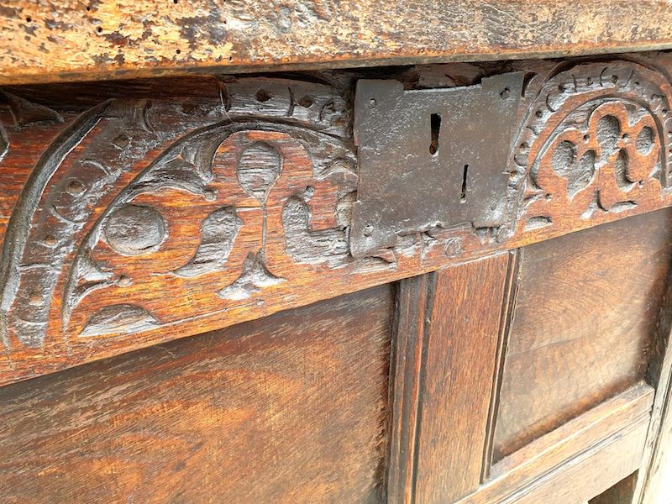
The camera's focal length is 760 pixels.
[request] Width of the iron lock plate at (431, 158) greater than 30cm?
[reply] no
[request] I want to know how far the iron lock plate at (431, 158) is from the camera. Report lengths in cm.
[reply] 56.3
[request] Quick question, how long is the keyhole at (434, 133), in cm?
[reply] 3.1
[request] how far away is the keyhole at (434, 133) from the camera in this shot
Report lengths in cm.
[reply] 56.5
